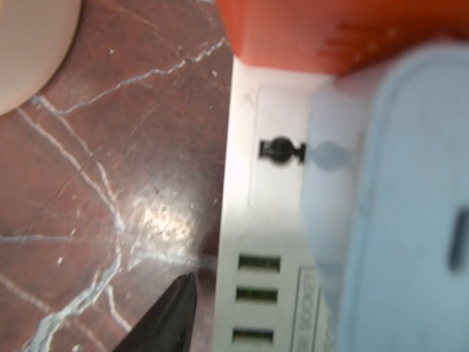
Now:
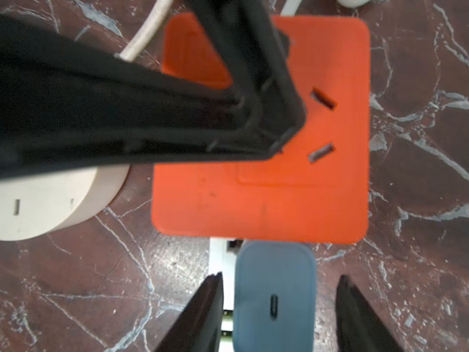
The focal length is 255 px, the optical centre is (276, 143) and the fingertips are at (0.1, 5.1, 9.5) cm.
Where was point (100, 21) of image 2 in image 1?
out of view
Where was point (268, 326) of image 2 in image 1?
[436, 287]
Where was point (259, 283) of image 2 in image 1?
[424, 179]
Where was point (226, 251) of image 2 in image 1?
[257, 157]
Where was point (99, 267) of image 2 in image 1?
[30, 193]
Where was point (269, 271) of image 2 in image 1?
[464, 141]
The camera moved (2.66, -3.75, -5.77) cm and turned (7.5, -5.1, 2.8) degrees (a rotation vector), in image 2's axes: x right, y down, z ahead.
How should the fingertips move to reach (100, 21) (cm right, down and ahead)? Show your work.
In image 1: out of view, so can't triangulate
Estimated depth ~ 16.8 cm
Right of the camera ~ -11.6 cm
Down from the camera ~ -7.5 cm
From the fingertips = (right, down, depth) - fingertips = (-11.6, -7.5, 16.8) - (0.1, 5.1, 9.5) = (-11.7, -12.6, 7.3) cm
Would closing now pinch that exact spot? no
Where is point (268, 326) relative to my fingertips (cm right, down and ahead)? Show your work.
In image 1: (436, 287)
Lens distortion: small
With the camera's turn undone = (436, 287) rotated by (-7.5, 5.1, -2.8) degrees = (496, 337)
Shift in x = 496 - 268 = 228 px
Pixels from centre = 496 - 276 = 220 px
Depth = (focal length * move right - pixels from centre * move ahead) / shift = (255 * 2.66 - 220 * (-5.77)) / 228 = (678.3 - (-1269.4)) / 228 = 1947.7 / 228 = 8.5 cm
Right of the camera ~ -0.3 cm
Down from the camera ~ 5.7 cm
From the fingertips = (right, down, depth) - fingertips = (-0.3, 5.7, 8.5) - (0.1, 5.1, 9.5) = (-0.4, 0.6, -1.0) cm
Would closing now pinch that exact spot? yes
